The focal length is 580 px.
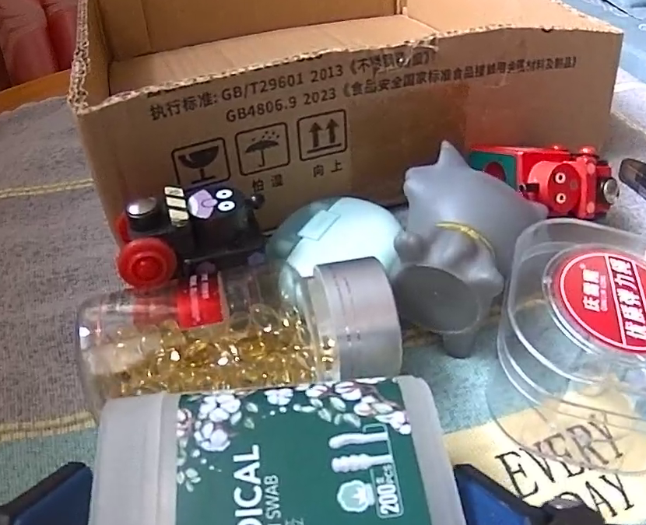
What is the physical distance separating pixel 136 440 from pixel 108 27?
35.2 cm

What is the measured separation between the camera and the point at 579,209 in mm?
225

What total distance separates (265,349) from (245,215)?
52 millimetres

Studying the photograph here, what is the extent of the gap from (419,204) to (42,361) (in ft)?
0.502

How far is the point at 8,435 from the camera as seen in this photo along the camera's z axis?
17.4 cm

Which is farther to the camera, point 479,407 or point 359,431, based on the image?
point 479,407

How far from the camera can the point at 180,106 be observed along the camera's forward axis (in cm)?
19.4

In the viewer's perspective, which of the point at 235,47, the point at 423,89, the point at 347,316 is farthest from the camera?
the point at 235,47

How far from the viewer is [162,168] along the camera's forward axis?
0.676 feet

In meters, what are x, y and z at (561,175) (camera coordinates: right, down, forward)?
(0.095, -0.036, 0.216)

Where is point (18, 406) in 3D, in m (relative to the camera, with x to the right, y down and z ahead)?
(-0.110, 0.050, 0.184)

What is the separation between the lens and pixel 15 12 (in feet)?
1.877

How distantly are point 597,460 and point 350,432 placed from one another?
92 mm

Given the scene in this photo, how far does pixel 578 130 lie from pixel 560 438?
168 millimetres

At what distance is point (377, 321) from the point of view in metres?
0.162

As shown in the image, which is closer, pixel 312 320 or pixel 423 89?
pixel 312 320

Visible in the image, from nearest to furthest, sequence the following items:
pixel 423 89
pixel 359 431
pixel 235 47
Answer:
1. pixel 359 431
2. pixel 423 89
3. pixel 235 47

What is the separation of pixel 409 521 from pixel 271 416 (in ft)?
0.133

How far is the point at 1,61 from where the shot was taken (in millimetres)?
675

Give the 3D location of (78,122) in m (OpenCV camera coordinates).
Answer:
(-0.082, -0.050, 0.183)

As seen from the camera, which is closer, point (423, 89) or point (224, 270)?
point (224, 270)

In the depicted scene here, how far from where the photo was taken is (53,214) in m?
0.271

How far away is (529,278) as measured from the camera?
0.558 feet
